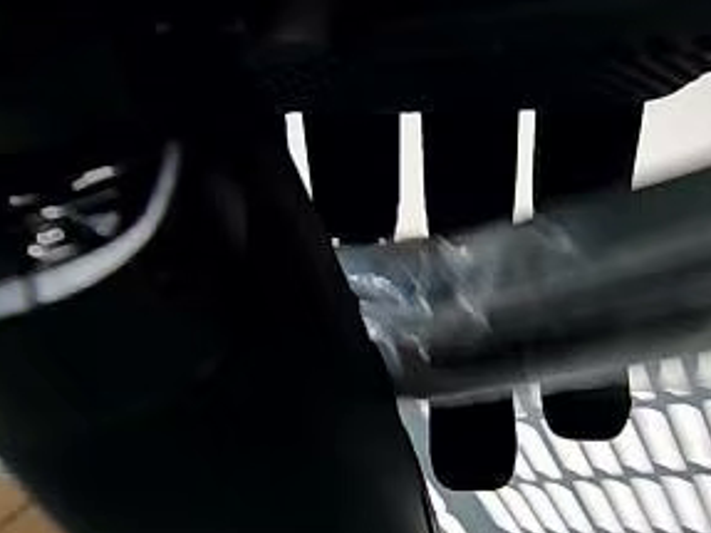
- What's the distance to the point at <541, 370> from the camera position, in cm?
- 8.3 cm
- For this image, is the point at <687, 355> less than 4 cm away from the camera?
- No
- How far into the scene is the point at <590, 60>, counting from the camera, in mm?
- 66 mm
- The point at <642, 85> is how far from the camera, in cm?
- 7.0 cm
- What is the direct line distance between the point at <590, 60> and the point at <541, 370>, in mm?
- 34 mm
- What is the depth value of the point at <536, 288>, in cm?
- 8.5 cm
